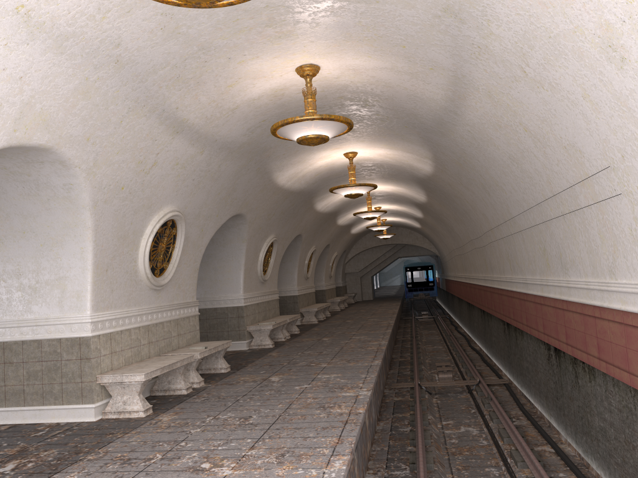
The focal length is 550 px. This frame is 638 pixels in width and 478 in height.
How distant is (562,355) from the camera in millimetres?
7522

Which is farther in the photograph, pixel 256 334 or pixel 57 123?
pixel 256 334

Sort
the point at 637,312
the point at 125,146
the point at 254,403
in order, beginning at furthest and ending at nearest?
the point at 254,403
the point at 125,146
the point at 637,312

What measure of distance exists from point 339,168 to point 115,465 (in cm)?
921

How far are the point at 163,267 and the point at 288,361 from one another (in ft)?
9.81

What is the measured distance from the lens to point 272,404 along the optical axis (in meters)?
6.58

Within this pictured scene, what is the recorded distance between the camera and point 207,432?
550cm

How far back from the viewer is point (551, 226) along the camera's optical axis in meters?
6.78

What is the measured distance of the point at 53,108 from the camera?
490 cm

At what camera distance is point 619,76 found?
3615 mm

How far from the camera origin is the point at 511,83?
5.14m

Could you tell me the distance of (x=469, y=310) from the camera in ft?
64.4

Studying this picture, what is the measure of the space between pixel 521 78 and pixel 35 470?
213 inches

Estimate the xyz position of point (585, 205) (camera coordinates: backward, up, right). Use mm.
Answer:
(-5361, 329, 2585)

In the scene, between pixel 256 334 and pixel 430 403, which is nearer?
pixel 430 403

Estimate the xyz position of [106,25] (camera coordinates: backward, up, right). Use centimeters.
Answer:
(-458, 177, -176)

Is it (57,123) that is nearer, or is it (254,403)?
(57,123)

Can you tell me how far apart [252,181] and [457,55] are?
221 inches

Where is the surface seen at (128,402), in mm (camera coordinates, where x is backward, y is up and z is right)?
(-6474, -1916, -2238)

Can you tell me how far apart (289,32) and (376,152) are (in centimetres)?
595

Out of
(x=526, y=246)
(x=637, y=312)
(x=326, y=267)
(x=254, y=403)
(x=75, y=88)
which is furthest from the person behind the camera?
(x=326, y=267)

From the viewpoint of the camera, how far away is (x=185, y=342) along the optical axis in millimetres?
9101

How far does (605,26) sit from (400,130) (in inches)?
233
